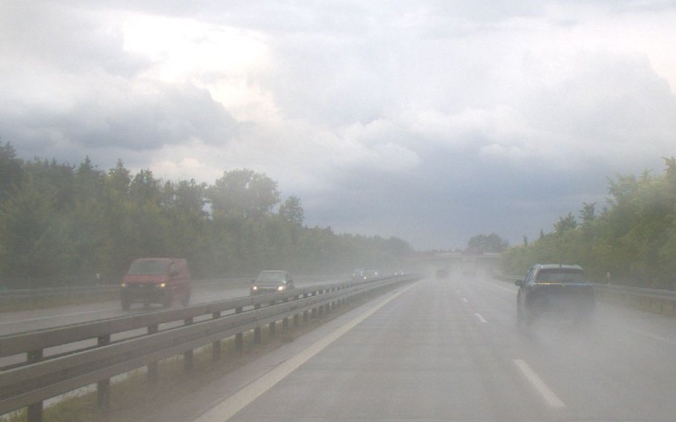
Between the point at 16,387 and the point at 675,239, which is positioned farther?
the point at 675,239

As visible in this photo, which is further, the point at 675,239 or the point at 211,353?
the point at 675,239

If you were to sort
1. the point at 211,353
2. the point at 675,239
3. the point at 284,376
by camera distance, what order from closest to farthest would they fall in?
the point at 284,376, the point at 211,353, the point at 675,239

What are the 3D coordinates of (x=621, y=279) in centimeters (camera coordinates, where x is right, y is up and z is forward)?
(1332, -310, 4889)

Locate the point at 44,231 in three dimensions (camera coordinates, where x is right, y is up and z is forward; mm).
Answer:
(-13940, -983, 52678)

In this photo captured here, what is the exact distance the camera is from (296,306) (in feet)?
81.9

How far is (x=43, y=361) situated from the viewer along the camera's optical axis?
31.6ft

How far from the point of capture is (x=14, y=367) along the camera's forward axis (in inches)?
393

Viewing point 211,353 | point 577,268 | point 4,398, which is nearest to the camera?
point 4,398

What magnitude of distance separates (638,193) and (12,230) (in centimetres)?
3066

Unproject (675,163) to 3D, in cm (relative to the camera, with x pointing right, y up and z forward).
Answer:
(1468, 200, 4512)

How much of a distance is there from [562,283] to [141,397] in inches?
550

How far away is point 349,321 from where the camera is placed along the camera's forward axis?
93.6 ft

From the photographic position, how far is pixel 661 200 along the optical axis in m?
51.2

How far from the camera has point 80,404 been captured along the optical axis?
12633 millimetres

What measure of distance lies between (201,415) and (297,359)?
21.6ft

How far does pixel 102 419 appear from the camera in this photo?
35.1 feet

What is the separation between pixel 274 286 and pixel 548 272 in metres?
28.7

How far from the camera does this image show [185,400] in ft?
40.9

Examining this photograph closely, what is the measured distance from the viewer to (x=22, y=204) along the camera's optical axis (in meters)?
53.2

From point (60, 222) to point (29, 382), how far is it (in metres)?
45.4

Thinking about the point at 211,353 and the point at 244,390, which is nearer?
the point at 244,390

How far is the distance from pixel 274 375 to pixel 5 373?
22.1 feet
